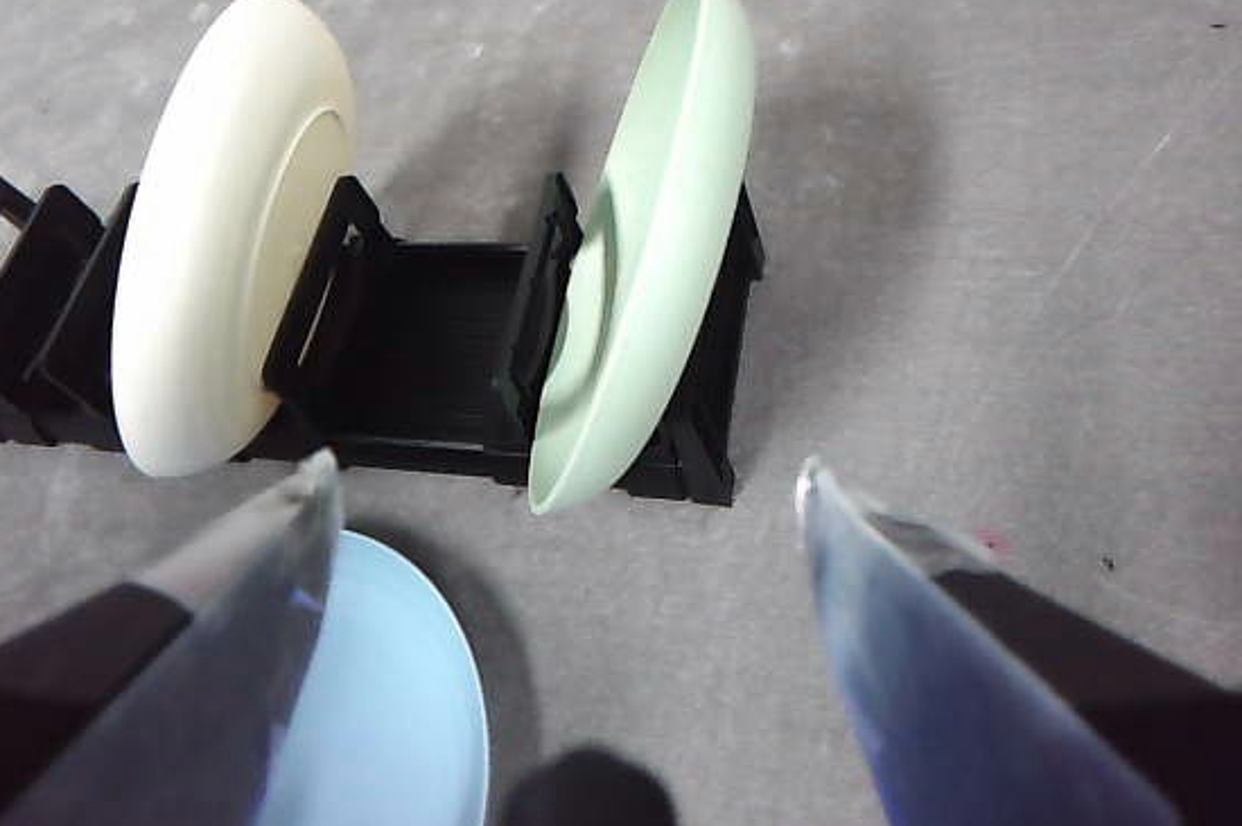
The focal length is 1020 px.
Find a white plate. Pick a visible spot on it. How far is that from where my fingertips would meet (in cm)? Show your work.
Where the fingertips would meet: at (572, 488), depth ≈ 13.4 cm
White plate: at (251, 147), depth ≈ 34.1 cm
Ahead = object depth - fingertip depth = 34.1 - 13.4 = 20.7 cm
Right of the fingertips ≈ -10.8 cm
Down from the fingertips ≈ -7.4 cm
Straight-line distance = √(ahead² + right² + down²) = √(20.7² + (-10.8)² + (-7.4)²) = 24.5 cm
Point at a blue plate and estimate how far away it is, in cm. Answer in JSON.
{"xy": [387, 745], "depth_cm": 38.6}
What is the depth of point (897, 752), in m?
0.104
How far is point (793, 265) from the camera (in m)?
0.446
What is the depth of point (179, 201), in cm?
32.0
